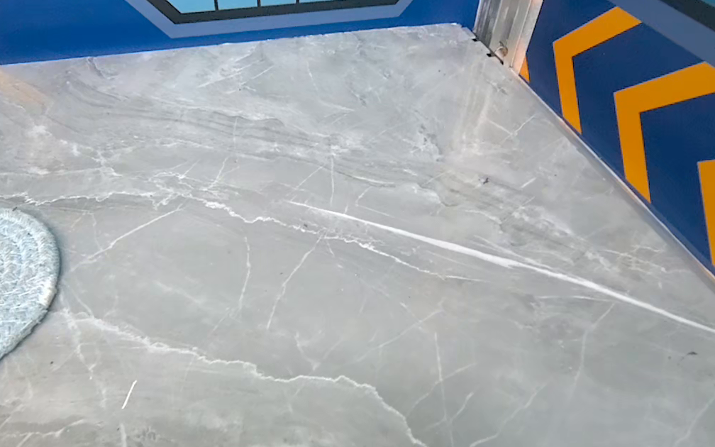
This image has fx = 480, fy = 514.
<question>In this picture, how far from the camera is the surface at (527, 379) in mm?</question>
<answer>210 mm</answer>
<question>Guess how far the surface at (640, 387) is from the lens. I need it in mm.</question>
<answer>213 mm</answer>
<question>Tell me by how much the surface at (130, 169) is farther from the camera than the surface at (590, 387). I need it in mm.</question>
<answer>70 mm</answer>
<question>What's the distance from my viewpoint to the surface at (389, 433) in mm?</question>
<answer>187 mm</answer>
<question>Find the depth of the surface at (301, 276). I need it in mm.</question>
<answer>236 mm</answer>
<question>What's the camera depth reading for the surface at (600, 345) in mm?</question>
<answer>225 mm</answer>
